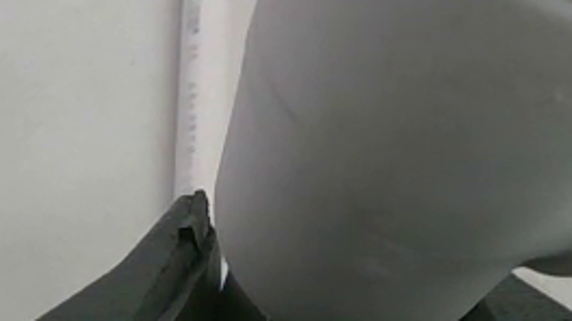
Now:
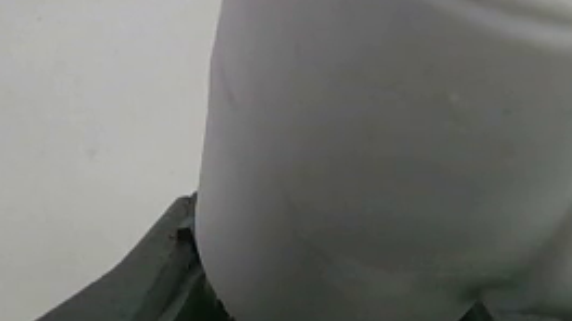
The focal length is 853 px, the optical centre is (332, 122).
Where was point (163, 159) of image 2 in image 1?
[63, 168]
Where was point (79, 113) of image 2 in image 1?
out of view
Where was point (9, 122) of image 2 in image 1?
out of view
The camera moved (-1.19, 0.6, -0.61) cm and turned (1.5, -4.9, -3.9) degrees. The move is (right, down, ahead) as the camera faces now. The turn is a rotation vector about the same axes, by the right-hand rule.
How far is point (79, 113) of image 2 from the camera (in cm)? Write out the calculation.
Same point in image 1: out of view, so can't triangulate
Depth ≈ 39.8 cm
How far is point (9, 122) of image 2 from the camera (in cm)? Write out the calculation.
Same point in image 1: out of view, so can't triangulate
Depth ≈ 38.9 cm
